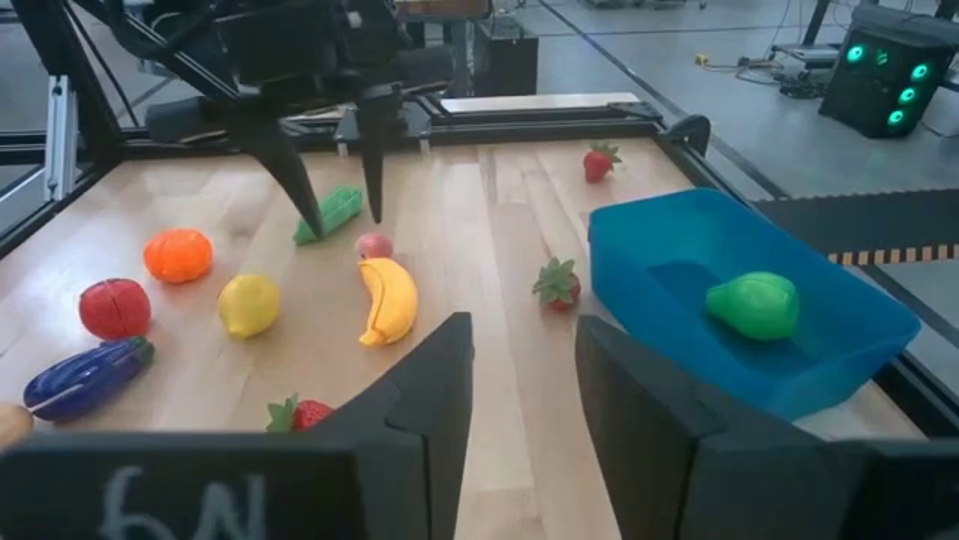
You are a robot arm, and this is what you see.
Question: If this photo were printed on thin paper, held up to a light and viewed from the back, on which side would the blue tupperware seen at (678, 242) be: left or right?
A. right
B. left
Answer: B

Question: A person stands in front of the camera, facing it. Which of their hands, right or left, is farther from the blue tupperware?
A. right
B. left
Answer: A

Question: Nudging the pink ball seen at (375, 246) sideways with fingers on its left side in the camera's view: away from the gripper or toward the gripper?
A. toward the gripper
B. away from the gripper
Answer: A

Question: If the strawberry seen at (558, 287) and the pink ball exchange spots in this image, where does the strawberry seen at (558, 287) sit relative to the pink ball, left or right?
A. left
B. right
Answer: A

